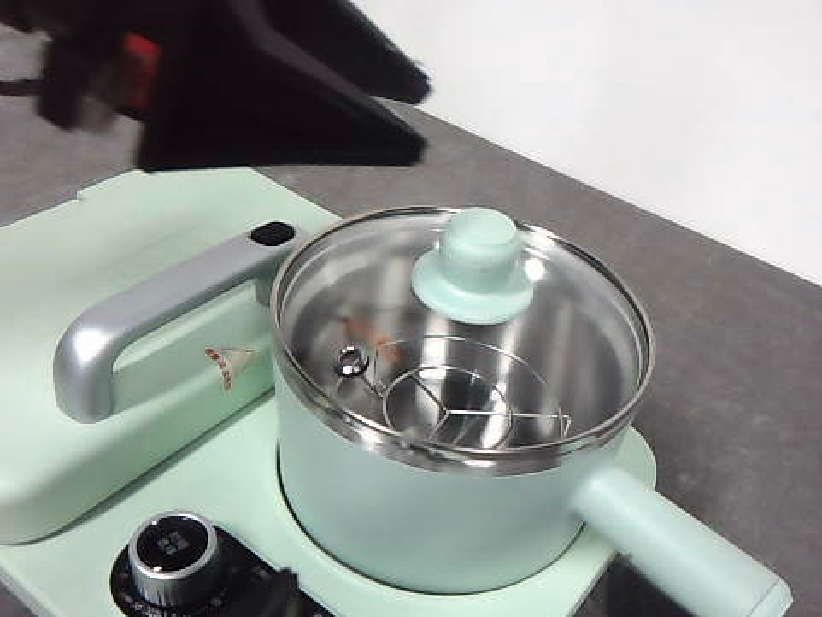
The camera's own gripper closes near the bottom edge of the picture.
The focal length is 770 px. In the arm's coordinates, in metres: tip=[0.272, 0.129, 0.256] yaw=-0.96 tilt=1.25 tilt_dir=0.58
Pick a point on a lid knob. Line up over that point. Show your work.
Lid knob: pixel (469, 281)
Spot straight below the gripper: below the picture
Offset right in the picture ≈ 0.010 m
Offset up in the picture ≈ 0.178 m
Picture right, in the arm's axes = (cos(yaw), sin(yaw)) = (cos(-0.96), sin(-0.96)) = (0.574, -0.819)
Picture up, in the arm's axes = (-sin(yaw), cos(yaw)) = (0.819, 0.574)
Move = offset right × picture right + offset up × picture up = 0.010 × (0.574, -0.819) + 0.178 × (0.819, 0.574) = (0.152, 0.094) m
Goal = tip + move = (0.272, 0.129) + (0.152, 0.094) = (0.424, 0.223) m
Length of the move = √(0.152² + 0.094²) = 0.179 m
Lined up already (within 0.02 m)? 0.179 ≥ 0.02, so no
